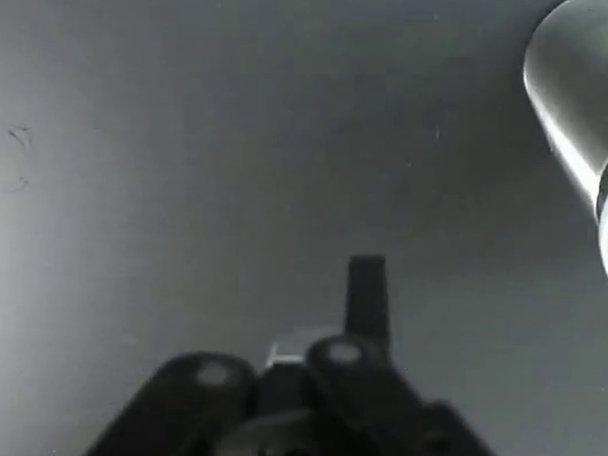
If I'm looking through this camera, how far away is the point at [339, 61]? Roughly is fine.
About 55 cm

What's the distance to the point at [58, 210] from the camera position? Roughly is fine.
About 63 cm

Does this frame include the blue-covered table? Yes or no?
No

Where in the image can you see the black table?
[207, 86]

